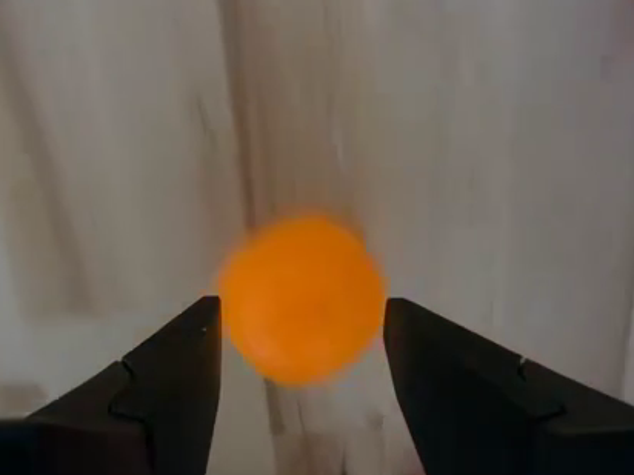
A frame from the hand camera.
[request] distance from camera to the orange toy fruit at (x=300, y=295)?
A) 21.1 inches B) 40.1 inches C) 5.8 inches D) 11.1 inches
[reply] C
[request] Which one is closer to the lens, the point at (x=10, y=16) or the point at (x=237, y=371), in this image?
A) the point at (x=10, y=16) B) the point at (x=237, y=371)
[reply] A
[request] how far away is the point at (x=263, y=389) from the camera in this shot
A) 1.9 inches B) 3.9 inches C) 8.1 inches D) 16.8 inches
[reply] C
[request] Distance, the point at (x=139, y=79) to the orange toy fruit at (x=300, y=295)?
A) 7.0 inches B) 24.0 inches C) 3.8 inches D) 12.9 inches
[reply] C
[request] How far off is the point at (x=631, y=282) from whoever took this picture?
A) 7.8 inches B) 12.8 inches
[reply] A
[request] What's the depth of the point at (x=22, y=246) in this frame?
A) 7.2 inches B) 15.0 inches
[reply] A
